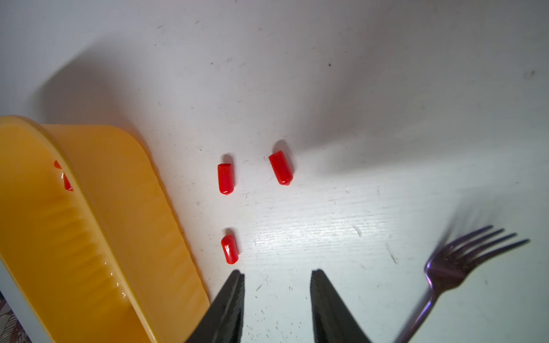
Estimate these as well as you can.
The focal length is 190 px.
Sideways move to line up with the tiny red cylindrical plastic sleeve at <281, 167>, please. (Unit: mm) 4 millimetres to the right
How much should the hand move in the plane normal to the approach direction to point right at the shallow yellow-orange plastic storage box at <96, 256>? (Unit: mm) 219 millimetres to the left; 105 millimetres down
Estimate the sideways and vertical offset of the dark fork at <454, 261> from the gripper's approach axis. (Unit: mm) 119 millimetres to the right; 20 millimetres down
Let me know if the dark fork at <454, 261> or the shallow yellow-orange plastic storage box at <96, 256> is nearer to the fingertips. the dark fork
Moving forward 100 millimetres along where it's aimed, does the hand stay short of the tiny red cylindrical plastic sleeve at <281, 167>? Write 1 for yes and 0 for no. 0
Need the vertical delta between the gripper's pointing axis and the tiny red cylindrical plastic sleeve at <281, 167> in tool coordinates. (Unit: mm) 26 millimetres up
